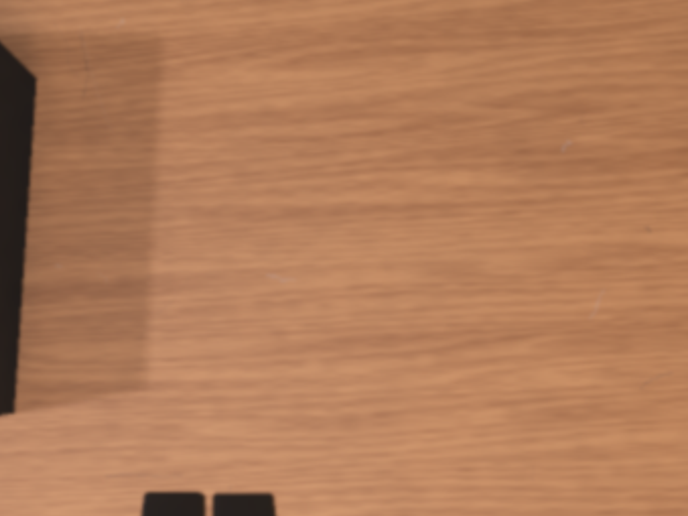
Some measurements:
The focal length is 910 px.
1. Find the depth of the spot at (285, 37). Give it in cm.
36.4 cm
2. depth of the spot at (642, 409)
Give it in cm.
35.2 cm
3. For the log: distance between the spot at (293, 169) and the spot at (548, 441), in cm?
14.0 cm
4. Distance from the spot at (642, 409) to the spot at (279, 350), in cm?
13.5 cm
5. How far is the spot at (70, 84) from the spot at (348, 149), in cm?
11.6 cm
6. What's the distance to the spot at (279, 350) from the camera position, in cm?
35.1 cm
